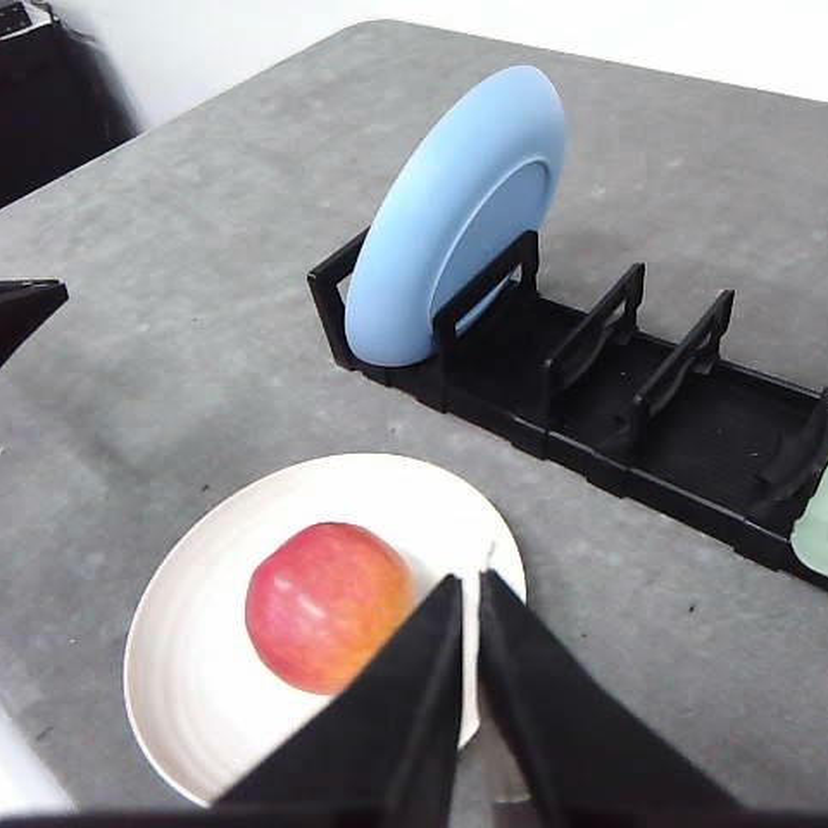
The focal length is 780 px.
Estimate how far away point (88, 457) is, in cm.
52.9
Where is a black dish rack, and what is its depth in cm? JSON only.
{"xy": [720, 444], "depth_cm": 45.9}
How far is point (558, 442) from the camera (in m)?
0.461
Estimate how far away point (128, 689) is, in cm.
37.8
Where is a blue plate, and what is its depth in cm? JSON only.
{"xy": [475, 185], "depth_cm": 40.4}
